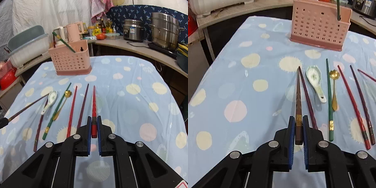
Q: So how far away from us is the blue dotted cloth at (236, 80) in this picture?
A: 11.1 inches
Q: Checking: how far is the blue dotted cloth at (236, 80) from the white ceramic spoon at (316, 80)?
A: 7.4 inches
Q: Which is the far one, the rice cooker at (368, 2) or the spot at (316, 58)?
A: The rice cooker at (368, 2)
Q: For my depth test, please say which of the dark purple chopstick at (364, 106) and the pink utensil basket at (319, 27) is the farther object.
A: The pink utensil basket
Q: ok so the white ceramic spoon at (316, 80) and the spot at (315, 143), which one is further away from the camera in this shot
A: The white ceramic spoon at (316, 80)
Q: Would you say the spot at (265, 51) lies more than 25 inches from where the camera is? Answer yes or no.
A: No
Q: For this image, is the camera closer to the spot at (202, 81) or not, when compared with the spot at (296, 157)? Answer yes or no.
A: No
Q: The spot at (321, 82) — depth?
A: 11.5 inches
